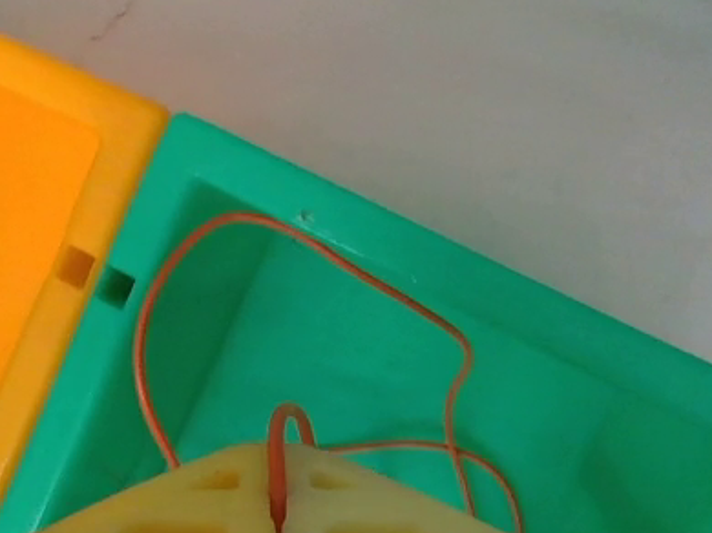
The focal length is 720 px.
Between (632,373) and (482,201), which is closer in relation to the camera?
(632,373)

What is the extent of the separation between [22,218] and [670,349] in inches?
7.13

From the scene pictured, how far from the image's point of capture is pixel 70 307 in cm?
13.2

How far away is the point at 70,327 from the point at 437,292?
0.07 metres

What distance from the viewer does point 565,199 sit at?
0.651 ft

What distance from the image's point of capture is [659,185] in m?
0.20

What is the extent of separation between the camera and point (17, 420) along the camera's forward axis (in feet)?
0.44

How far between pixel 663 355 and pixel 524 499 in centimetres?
8.9

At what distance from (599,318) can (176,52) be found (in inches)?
5.85

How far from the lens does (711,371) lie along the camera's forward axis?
0.12 m

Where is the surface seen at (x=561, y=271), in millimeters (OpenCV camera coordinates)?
(54, 1, 199)

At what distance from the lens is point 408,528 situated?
0.243ft

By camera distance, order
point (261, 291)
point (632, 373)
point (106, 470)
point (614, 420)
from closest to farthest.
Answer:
point (632, 373) → point (106, 470) → point (614, 420) → point (261, 291)

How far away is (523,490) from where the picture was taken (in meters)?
0.20

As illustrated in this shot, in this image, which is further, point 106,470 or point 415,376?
point 415,376

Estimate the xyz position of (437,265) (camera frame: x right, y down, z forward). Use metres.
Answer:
(0.013, 0.000, 0.124)

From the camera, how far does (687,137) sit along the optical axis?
0.20 metres
